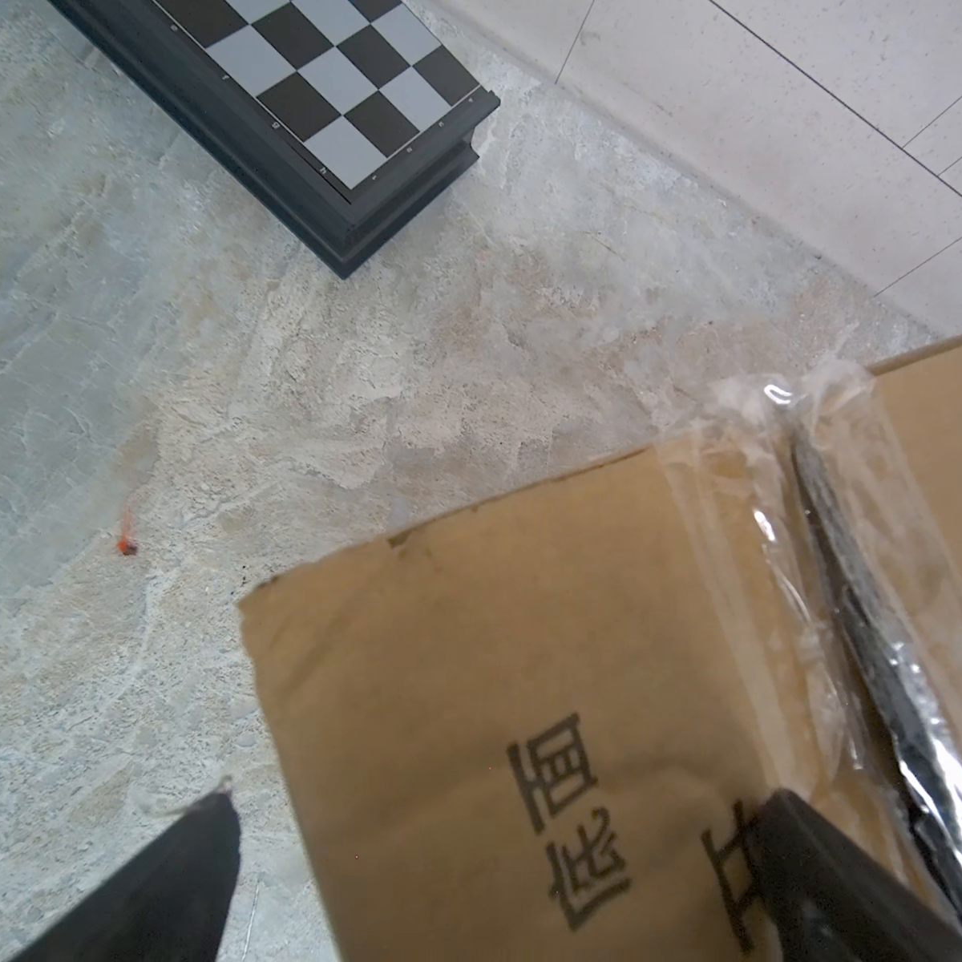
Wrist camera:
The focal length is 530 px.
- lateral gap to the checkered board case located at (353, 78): left by 6.7 cm
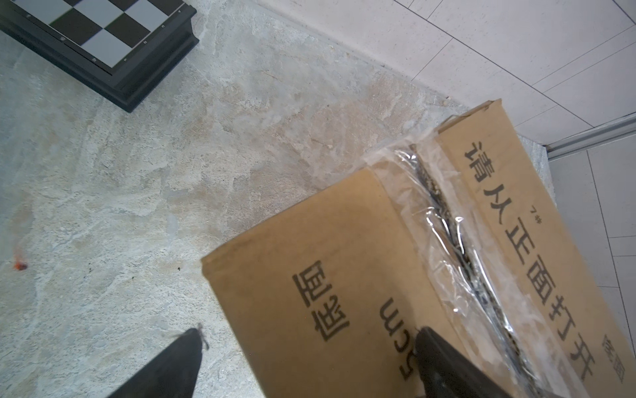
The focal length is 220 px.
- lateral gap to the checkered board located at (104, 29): left by 18.8 cm
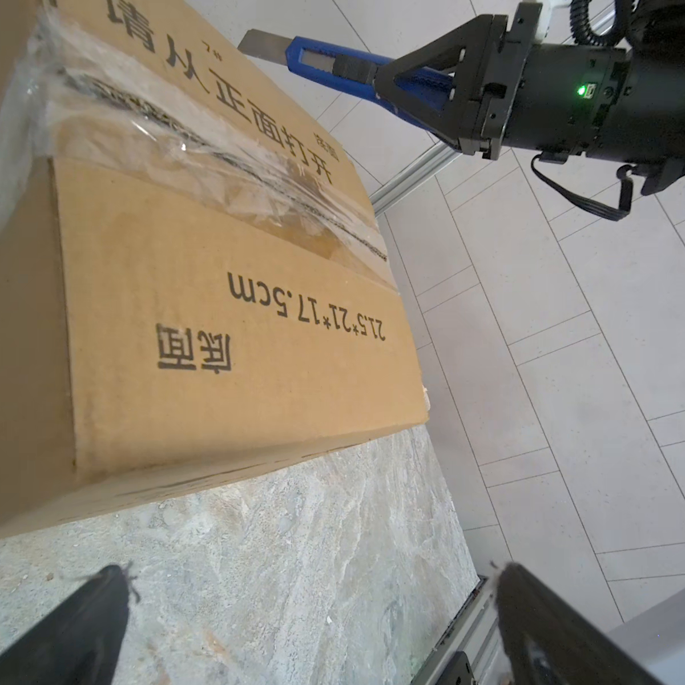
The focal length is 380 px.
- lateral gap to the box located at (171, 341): left by 4.0 cm
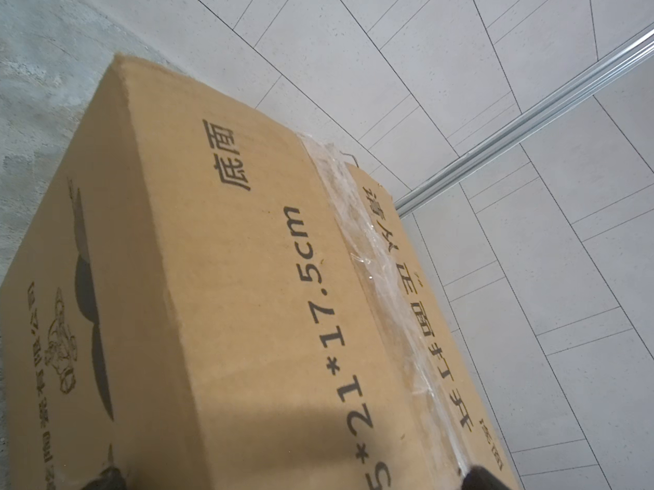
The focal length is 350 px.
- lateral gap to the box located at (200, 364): left by 2.1 cm
